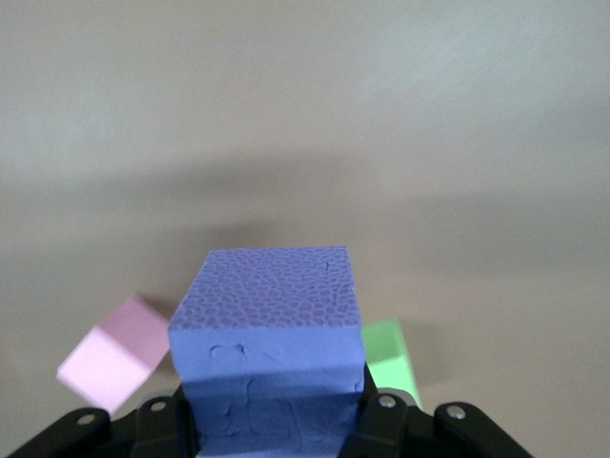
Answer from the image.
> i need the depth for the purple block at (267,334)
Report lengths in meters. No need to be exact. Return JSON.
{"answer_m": 0.10}
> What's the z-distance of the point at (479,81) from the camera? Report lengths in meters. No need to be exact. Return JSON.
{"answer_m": 0.28}
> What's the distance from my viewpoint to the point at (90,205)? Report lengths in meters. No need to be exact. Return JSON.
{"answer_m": 0.33}
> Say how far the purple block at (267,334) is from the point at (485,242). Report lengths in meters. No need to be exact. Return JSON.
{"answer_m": 0.26}
